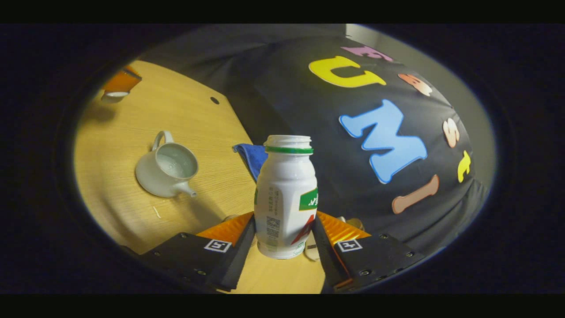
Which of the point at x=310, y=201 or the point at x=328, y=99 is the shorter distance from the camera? The point at x=310, y=201.
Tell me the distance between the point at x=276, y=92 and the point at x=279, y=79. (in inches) 3.2 inches.
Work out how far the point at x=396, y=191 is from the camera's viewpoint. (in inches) 16.1 inches.
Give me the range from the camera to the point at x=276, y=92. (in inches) 20.7 inches.
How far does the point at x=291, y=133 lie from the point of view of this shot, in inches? 20.4 inches.
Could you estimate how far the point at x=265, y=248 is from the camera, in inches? 5.0 inches.
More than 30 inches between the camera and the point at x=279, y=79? No.
